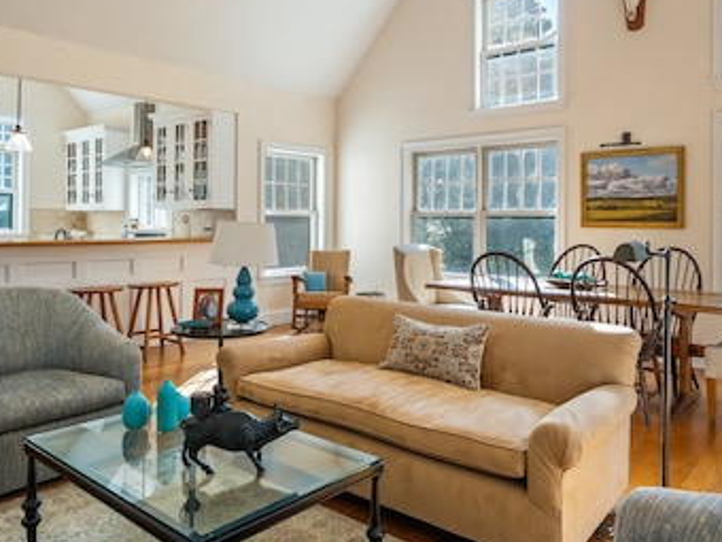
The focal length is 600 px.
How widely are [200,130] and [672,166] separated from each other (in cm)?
467

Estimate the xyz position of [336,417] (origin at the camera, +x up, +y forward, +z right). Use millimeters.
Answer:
(-626, 2681, -98)

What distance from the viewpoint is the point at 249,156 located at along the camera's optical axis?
6.61m

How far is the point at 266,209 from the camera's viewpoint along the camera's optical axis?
22.8 ft

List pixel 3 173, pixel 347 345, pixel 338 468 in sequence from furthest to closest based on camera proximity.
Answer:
pixel 3 173, pixel 347 345, pixel 338 468

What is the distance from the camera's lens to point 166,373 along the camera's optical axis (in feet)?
15.7

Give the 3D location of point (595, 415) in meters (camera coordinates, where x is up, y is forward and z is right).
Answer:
(-0.51, 2.14, 0.84)

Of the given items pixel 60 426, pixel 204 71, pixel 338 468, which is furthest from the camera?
pixel 204 71

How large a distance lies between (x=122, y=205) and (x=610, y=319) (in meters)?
6.95

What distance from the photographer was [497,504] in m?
2.17

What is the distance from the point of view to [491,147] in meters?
6.06

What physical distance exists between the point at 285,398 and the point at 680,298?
257 cm

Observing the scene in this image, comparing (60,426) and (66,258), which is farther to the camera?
(66,258)

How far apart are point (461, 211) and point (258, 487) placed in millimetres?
4840

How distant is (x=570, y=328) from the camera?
2692 mm

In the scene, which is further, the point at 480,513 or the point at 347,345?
the point at 347,345

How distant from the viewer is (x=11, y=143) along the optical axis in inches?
270

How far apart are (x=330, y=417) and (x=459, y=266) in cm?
402

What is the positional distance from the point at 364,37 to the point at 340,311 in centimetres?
434

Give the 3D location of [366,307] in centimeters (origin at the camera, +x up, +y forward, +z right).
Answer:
(-19, 346, 4)

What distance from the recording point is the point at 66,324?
3.38m

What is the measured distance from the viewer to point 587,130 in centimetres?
524

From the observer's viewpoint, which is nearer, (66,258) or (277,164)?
(66,258)
